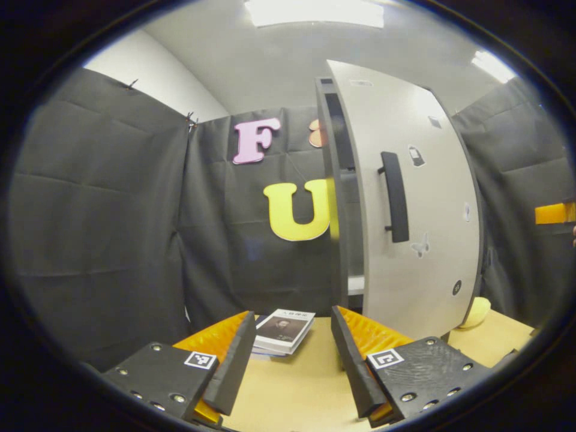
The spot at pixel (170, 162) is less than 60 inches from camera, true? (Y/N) Y
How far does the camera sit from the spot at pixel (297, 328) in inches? 21.9
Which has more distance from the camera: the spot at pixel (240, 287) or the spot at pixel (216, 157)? spot at pixel (216, 157)
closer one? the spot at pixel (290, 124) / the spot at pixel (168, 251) spot at pixel (168, 251)
